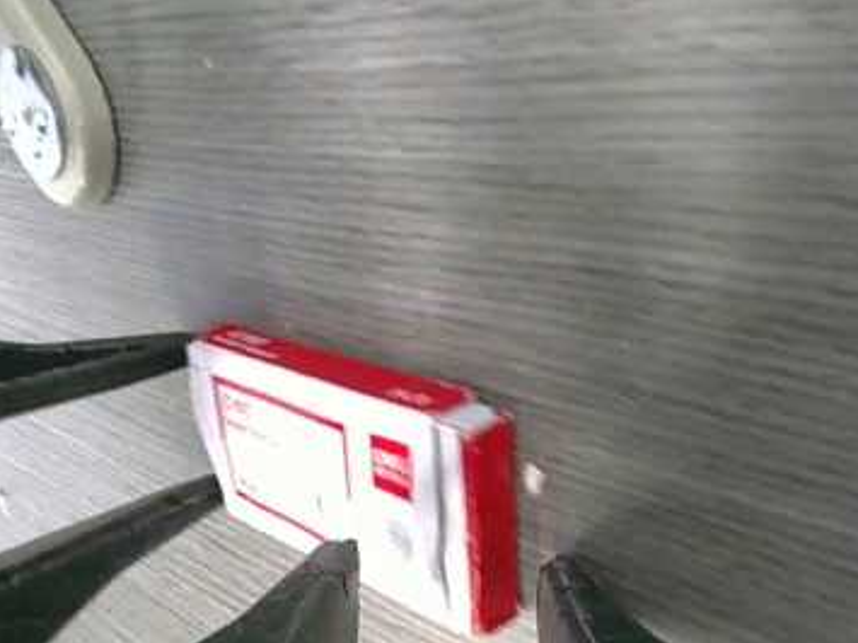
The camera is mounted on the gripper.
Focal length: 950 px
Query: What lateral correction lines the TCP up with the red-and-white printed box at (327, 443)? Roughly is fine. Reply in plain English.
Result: Best guess: 2 cm to the left.
